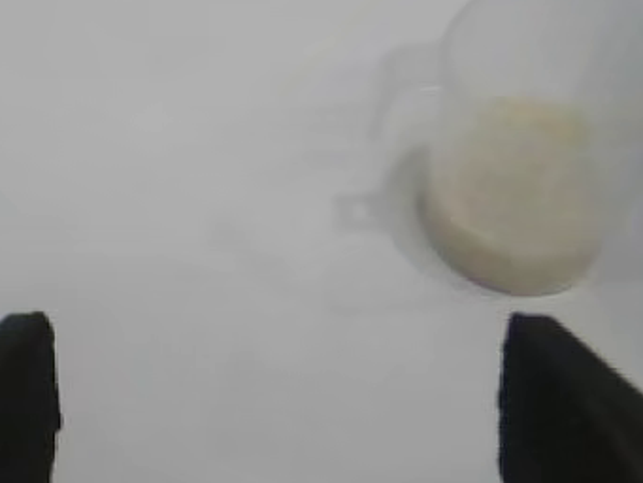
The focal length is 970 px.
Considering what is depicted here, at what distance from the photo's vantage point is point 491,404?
0.295 metres

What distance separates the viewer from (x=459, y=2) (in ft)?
1.331

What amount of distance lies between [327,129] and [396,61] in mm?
48

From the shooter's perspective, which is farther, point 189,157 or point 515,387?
point 189,157

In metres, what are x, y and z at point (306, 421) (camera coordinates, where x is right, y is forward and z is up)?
(-0.005, 0.288, -0.052)

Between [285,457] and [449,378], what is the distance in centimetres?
5.6

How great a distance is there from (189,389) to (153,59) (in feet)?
0.475

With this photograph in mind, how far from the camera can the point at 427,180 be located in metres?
0.345

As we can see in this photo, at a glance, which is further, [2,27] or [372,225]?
[2,27]

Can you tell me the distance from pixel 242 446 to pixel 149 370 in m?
0.037

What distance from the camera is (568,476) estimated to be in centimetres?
10.3

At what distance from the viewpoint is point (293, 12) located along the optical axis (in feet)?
1.303

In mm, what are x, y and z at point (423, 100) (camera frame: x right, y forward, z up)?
(39, 370, 54)

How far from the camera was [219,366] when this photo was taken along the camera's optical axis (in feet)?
0.974

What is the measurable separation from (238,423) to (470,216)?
0.312ft

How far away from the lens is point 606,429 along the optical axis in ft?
0.312

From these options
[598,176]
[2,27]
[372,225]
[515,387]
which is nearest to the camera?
[515,387]

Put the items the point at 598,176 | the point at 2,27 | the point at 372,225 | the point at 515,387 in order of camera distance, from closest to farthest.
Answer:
the point at 515,387, the point at 598,176, the point at 372,225, the point at 2,27

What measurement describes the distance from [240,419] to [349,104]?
13.5 cm

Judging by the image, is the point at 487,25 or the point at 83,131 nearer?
the point at 487,25

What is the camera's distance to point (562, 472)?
0.105 metres

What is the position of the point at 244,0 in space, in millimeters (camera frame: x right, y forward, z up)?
(-32, 400, 100)

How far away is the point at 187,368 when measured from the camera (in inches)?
11.64
